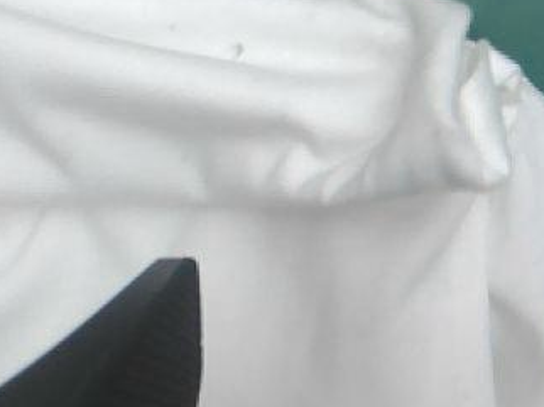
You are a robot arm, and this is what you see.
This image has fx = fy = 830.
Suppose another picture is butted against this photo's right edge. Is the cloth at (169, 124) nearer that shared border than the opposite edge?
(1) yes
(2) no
(2)

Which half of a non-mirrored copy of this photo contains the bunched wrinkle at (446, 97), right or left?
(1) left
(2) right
(2)

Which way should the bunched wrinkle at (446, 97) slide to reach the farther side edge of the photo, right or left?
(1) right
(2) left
(2)

